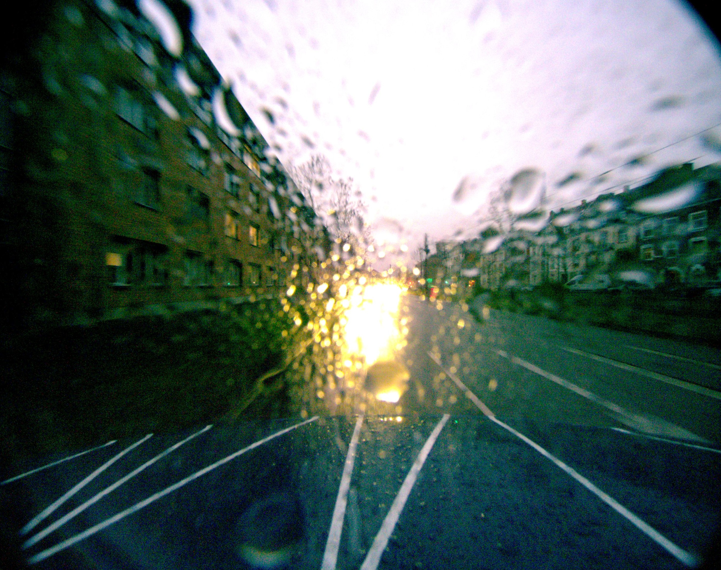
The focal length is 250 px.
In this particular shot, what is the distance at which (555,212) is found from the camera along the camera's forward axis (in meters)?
61.4

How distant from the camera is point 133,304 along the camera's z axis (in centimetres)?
1032

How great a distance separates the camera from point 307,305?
18142mm

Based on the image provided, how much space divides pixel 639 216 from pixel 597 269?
9454 millimetres

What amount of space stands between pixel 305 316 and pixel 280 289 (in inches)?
657

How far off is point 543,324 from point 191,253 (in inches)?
681

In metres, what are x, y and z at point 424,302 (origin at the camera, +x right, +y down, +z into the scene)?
(5.42, 1.32, 22.01)

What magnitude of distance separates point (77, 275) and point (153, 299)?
3141mm

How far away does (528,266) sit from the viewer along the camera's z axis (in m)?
63.2

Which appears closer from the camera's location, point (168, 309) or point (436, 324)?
point (436, 324)

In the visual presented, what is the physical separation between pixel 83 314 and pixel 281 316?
21.6 feet

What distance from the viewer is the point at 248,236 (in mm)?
20663

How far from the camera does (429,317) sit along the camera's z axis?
13029mm

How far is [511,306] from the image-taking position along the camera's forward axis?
14.5 m

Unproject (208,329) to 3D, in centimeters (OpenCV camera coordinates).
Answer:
(-528, 144, 870)

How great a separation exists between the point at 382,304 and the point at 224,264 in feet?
41.5

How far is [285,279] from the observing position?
31.0 meters

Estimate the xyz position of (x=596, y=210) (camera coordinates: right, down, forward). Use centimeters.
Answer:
(4497, -1472, 4848)

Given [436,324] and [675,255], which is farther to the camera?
[675,255]

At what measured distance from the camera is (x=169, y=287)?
1233 centimetres

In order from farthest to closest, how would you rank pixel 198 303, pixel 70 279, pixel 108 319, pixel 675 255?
pixel 675 255
pixel 198 303
pixel 108 319
pixel 70 279

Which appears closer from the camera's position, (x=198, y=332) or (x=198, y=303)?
(x=198, y=332)

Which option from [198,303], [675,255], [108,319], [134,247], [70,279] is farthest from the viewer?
[675,255]
